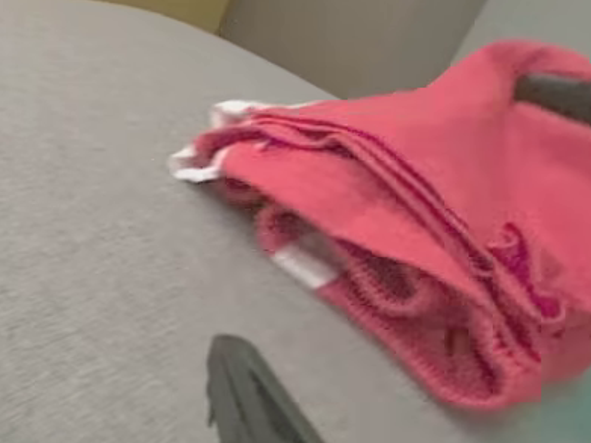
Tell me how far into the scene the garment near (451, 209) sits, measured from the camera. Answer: 0.271 meters
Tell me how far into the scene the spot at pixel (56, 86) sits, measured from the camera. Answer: 0.321 meters
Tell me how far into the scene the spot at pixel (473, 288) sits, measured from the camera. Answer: 0.260 meters
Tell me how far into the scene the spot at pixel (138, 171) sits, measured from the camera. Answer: 0.282 meters
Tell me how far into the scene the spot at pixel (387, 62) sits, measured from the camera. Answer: 0.877 meters
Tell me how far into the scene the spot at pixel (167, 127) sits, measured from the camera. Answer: 0.339 meters
